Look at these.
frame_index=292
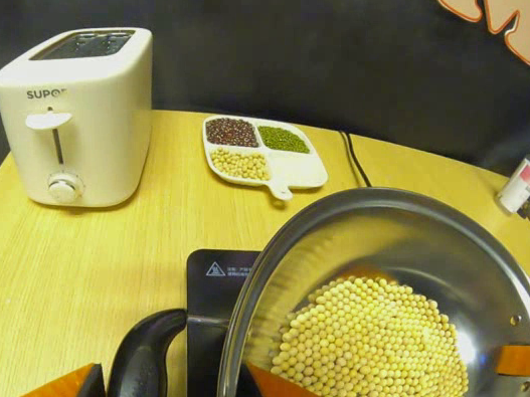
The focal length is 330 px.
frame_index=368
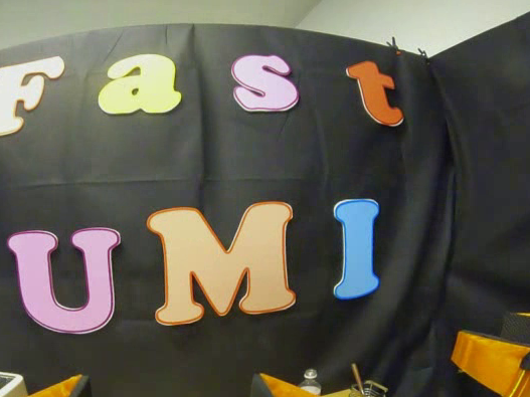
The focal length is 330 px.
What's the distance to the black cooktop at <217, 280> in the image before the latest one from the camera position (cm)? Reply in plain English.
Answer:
22.4 cm.
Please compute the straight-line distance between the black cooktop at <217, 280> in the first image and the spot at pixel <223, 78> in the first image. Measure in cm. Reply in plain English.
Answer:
Around 37.9 cm.
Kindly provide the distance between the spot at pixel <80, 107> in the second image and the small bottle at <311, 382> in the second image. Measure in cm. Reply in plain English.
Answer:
They're about 97.2 cm apart.
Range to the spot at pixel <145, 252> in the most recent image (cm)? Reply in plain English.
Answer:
It's 70.0 cm away.
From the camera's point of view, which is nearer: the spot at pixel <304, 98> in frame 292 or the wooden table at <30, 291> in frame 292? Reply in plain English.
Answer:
The wooden table at <30, 291> in frame 292, it seems.
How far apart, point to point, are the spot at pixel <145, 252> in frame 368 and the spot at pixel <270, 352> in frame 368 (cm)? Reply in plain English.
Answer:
Close to 42.9 cm.
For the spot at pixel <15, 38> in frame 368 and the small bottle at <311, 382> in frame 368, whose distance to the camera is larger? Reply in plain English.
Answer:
Farther: the spot at pixel <15, 38> in frame 368
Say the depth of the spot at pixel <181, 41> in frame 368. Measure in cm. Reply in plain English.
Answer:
It's 82.8 cm away.
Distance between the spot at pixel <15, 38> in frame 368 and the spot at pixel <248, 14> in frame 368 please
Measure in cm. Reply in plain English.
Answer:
Looks like 134.6 cm.
